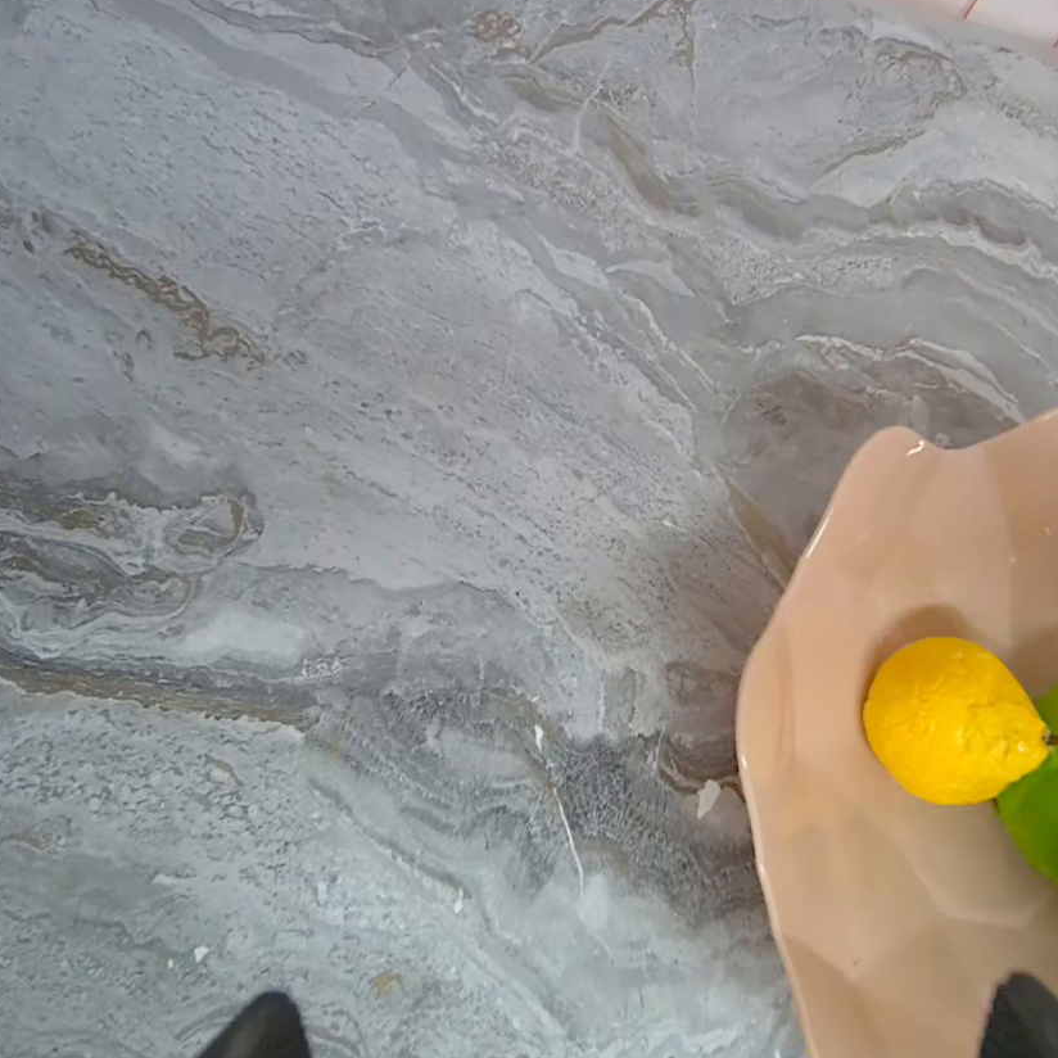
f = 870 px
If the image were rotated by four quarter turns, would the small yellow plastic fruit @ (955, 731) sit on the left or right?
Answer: right
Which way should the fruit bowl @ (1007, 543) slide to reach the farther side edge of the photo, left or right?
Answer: left
